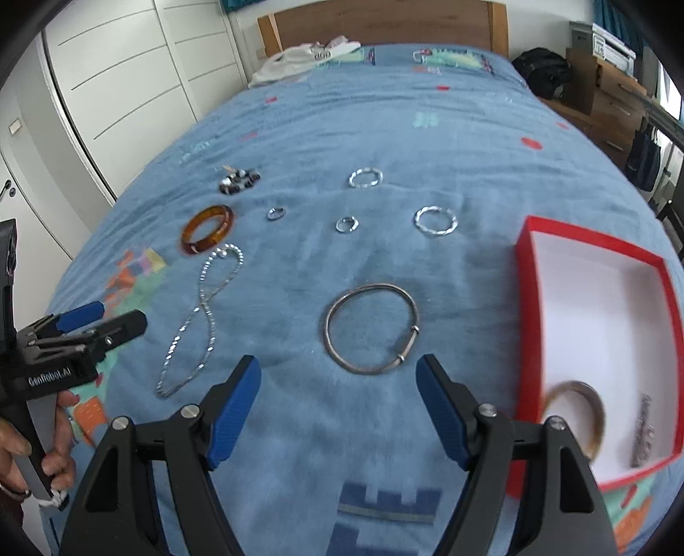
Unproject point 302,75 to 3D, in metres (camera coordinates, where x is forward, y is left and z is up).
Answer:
(0.911, 0.163, 0.984)

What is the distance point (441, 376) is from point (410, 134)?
1.254 feet

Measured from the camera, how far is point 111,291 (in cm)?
28.3

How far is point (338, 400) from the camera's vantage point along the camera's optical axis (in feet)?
0.520

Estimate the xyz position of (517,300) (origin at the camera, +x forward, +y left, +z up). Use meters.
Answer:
(0.167, -0.138, -0.009)

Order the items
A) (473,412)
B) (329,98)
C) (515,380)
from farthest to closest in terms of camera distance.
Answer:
(329,98)
(515,380)
(473,412)

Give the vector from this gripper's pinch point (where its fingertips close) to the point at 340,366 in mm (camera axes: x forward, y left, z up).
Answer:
(42, -1, -16)

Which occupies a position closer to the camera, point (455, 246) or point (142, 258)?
point (455, 246)

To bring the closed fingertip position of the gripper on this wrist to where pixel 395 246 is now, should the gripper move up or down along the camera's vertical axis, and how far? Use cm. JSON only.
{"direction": "up", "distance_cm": 7.1}

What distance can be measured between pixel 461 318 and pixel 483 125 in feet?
1.370

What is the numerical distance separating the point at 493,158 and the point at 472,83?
2.053ft

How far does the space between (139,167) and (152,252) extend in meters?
1.041

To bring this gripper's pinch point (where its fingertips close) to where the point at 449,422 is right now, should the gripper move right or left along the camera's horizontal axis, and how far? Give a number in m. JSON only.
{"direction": "right", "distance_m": 0.035}

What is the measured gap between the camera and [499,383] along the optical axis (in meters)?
0.140

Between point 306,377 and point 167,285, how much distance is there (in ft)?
0.666

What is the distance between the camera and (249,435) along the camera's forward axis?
6.08 inches

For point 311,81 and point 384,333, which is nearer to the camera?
point 384,333

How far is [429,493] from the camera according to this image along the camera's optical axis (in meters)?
0.114

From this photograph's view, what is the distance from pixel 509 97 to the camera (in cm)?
49.7

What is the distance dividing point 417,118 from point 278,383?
47.3 cm

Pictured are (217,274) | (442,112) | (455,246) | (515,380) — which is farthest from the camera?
(442,112)

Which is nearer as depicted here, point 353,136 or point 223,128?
point 353,136

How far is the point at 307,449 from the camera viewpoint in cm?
14.4

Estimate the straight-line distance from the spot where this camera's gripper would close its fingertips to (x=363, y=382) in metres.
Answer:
0.044

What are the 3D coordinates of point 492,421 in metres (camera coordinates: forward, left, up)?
(0.063, -0.048, -0.041)

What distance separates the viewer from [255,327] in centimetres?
20.2

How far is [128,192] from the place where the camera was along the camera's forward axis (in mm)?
515
